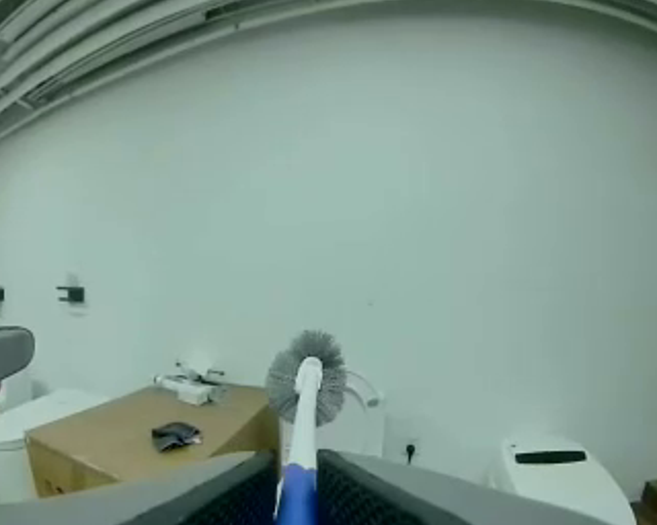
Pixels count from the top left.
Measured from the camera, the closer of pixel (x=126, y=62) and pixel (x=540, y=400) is pixel (x=540, y=400).
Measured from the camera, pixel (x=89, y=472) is 53 centimetres away.
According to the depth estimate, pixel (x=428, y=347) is 120 centimetres from the camera.
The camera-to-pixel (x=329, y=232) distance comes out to 132 centimetres.
